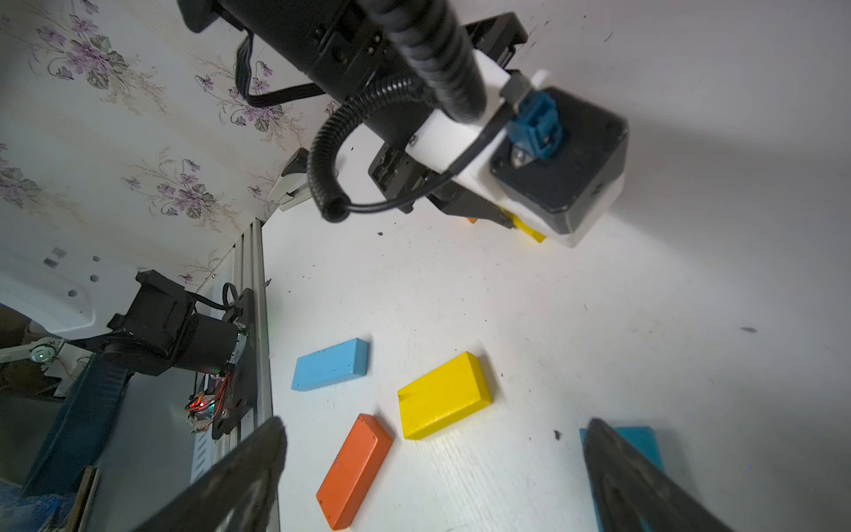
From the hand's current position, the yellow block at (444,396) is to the right.
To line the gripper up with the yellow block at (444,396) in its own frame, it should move 10 mm right and 67 mm down.
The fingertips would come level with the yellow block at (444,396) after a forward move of 73 mm.
